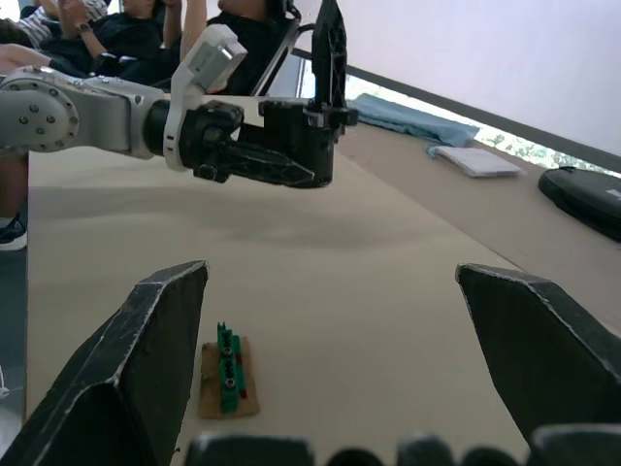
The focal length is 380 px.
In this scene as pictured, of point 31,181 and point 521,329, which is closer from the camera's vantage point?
point 521,329

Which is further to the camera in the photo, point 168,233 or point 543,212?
point 543,212

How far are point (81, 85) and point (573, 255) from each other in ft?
1.613

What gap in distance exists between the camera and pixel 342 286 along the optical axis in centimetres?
29.1

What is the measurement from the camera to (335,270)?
0.308m

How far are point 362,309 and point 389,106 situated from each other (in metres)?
0.676

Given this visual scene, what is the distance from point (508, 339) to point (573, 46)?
95.0cm

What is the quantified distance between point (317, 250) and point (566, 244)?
0.298 meters

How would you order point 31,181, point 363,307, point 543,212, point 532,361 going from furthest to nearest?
point 543,212 > point 31,181 > point 363,307 > point 532,361

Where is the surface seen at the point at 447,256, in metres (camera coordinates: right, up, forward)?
(0.128, -0.024, 0.359)

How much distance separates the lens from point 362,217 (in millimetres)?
398

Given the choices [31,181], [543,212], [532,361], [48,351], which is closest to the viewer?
[532,361]

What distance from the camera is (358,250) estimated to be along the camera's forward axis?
0.339 meters

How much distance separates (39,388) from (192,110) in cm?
21.3

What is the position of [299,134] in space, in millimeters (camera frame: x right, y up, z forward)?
(-10, 76, 300)

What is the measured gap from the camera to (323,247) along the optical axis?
33.4 cm

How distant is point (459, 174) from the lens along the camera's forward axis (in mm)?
583

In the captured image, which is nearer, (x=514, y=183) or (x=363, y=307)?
(x=363, y=307)

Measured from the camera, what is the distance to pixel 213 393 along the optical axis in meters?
0.196

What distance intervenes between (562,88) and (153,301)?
974mm

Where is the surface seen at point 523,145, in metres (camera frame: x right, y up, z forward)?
(0.498, 0.202, 0.893)

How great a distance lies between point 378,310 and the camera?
0.276m

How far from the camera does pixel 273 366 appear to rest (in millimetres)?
220
